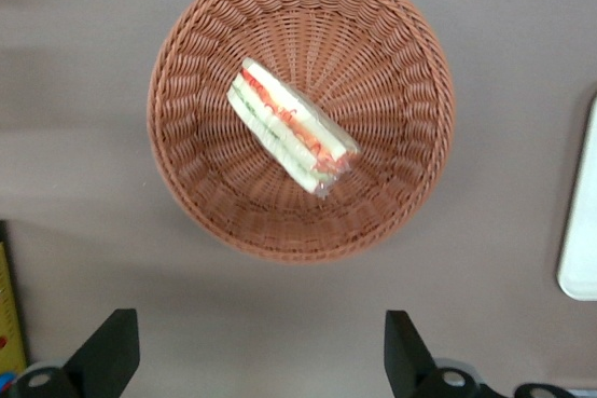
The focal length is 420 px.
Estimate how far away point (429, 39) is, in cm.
37.1
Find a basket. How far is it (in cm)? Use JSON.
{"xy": [400, 58], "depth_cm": 41.1}
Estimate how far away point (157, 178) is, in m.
0.477
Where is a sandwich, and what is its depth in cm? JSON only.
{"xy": [290, 126], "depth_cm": 35.7}
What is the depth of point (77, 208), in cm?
48.9
